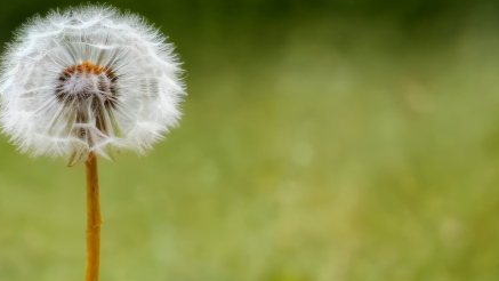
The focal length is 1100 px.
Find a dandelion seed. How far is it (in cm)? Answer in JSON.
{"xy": [88, 86], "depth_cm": 25.5}
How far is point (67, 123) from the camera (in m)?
0.259
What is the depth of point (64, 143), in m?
0.256
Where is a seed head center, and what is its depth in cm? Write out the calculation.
Pixel: (87, 83)
Opposite edges: (57, 82), (115, 85)
Span in the image = √((115 - 57)² + (85 - 82)²) = 58 px
Real span ≈ 1.4 cm
Depth = focal length × real span / span in the image = 1100 × 1.4 / 58 = 26.6 cm
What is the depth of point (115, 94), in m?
0.262
